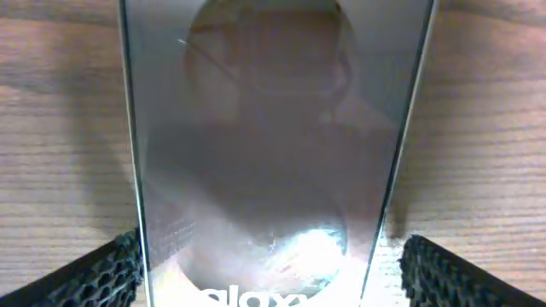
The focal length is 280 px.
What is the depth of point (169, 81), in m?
0.079
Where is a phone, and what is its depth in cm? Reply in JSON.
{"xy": [271, 82], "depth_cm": 8.0}
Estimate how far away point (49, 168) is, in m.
0.089
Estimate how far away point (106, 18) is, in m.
0.075
